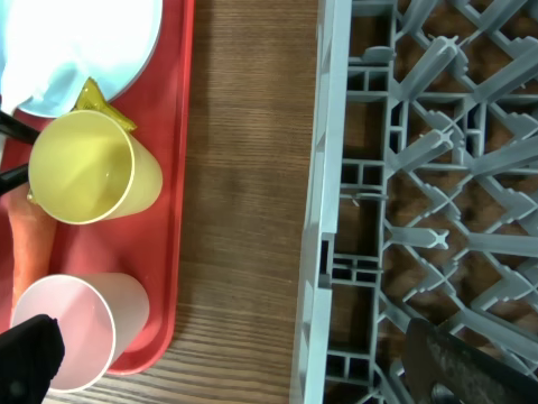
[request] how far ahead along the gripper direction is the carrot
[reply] Around 191 millimeters forward.
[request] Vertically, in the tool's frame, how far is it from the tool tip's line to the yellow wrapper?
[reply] 23 millimeters up relative to the gripper axis.
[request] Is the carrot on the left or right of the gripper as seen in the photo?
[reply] Left, that's it.
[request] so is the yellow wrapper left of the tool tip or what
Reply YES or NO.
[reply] YES.
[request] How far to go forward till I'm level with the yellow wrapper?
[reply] 233 millimeters or so.
